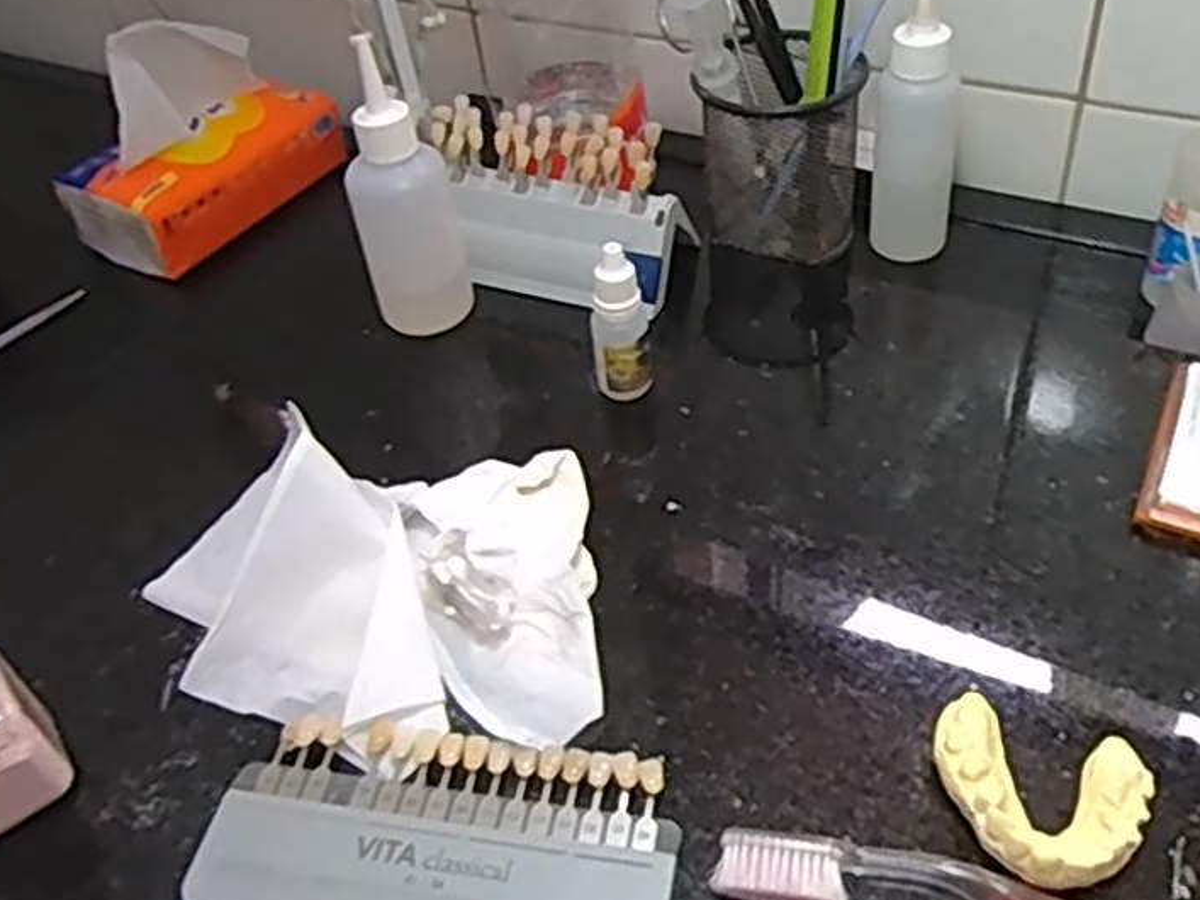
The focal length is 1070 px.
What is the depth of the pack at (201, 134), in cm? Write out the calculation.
Opposite edges: (92, 250), (319, 92)
Physical size ≈ 19.1 cm
Size in pixels = √((319 - 92)² + (250 - 92)²) = 277 px
Depth = focal length × physical size / size in pixels = 1070 × 19.1 / 277 = 73.8 cm
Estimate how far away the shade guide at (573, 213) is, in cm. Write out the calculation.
Opposite edges: (421, 116), (657, 316)
Physical size ≈ 15.7 cm
Size in pixels = √((657 - 421)² + (316 - 116)²) = 309 px
Depth = focal length × physical size / size in pixels = 1070 × 15.7 / 309 = 54.4 cm
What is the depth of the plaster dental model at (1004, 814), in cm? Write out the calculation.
Opposite edges: (930, 751), (1150, 820)
Physical size ≈ 6.9 cm
Size in pixels = √((1150 - 930)² + (820 - 751)²) = 231 px
Depth = focal length × physical size / size in pixels = 1070 × 6.9 / 231 = 32.0 cm
